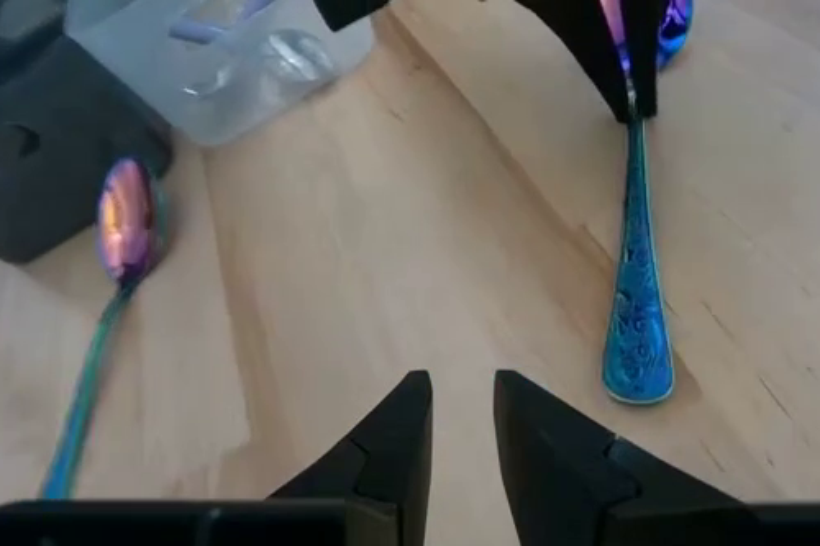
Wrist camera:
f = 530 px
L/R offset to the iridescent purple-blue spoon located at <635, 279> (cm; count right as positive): +6.0
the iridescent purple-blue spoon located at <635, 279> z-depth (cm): 17.4
